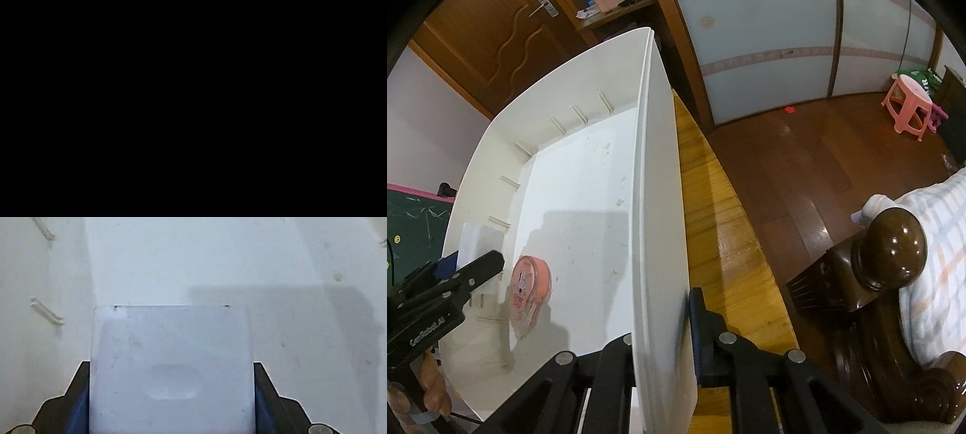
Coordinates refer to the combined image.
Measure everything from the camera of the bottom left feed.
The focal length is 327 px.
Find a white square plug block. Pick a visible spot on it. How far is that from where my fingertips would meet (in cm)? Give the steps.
Where the fingertips would meet: pixel (168, 372), depth ≈ 13.1 cm
White square plug block: pixel (168, 356), depth ≈ 9.9 cm
Ahead = object depth − fingertip depth = 9.9 − 13.1 = -3.2 cm
Right of the fingertips ≈ 0.0 cm
Down from the fingertips ≈ -1.4 cm
Straight-line distance = √(ahead² + right² + down²) = √((-3.2)² + 0.0² + (-1.4)²) = 3.5 cm
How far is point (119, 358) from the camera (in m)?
0.098
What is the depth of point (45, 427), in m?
0.077
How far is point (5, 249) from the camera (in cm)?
13.6
